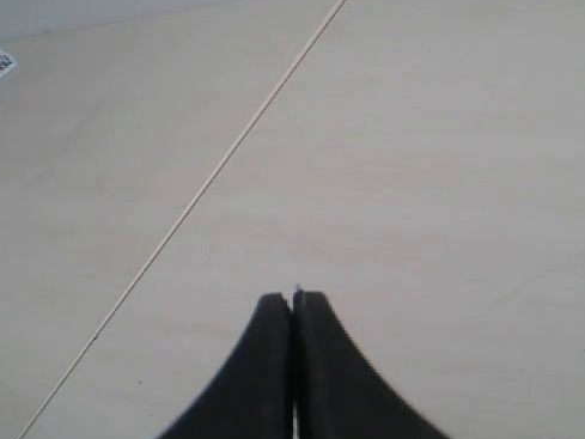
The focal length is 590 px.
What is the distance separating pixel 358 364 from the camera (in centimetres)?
8.9

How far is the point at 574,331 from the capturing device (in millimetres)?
286

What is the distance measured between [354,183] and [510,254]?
126 millimetres

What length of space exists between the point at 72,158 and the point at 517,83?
42.9 cm

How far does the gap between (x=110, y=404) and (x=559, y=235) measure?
27.1 centimetres

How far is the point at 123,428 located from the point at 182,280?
105 mm

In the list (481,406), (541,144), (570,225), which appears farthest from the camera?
(541,144)

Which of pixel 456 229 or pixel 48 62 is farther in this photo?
pixel 48 62

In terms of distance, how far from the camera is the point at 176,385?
343mm

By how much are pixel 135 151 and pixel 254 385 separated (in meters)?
0.51

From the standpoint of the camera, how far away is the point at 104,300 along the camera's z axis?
1.375 feet

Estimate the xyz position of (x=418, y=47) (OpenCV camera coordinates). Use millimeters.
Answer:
(115, -158, 534)

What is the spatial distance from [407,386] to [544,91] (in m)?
0.25

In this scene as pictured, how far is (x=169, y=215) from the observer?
1.535 ft

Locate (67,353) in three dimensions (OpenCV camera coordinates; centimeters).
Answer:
(-14.7, 8.7, 39.3)

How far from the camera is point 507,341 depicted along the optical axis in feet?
0.97

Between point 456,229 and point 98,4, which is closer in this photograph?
point 456,229

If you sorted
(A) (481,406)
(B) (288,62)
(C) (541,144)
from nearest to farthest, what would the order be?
(A) (481,406) < (C) (541,144) < (B) (288,62)

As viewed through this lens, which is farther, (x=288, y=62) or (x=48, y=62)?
(x=48, y=62)

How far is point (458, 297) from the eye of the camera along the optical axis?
323 mm

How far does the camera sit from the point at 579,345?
28.1 cm

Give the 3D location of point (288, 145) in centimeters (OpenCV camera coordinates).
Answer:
(-0.3, -6.2, 48.6)

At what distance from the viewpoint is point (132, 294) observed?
1.361ft
